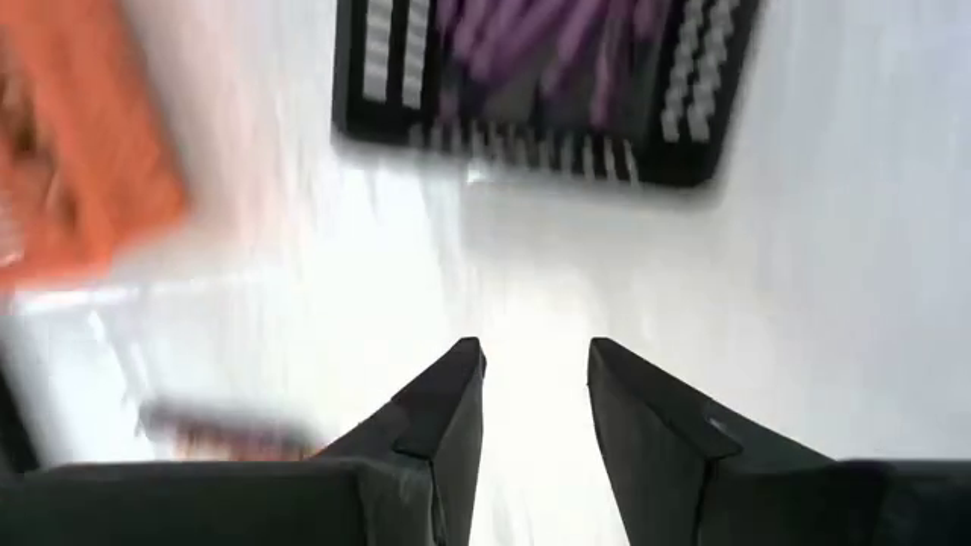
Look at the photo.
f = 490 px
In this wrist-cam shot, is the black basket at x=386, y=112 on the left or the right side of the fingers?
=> left
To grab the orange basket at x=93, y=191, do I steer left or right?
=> left
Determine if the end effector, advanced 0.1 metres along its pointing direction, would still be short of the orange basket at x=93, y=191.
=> nope
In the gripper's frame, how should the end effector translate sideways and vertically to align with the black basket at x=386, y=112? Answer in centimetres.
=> 4.4 to the left; 5.1 up
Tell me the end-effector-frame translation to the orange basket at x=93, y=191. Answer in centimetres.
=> 15.0 to the left; 2.5 up; 7.4 forward
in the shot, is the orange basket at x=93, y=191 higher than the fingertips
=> yep
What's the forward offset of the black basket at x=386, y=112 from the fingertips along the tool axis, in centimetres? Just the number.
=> 6.9
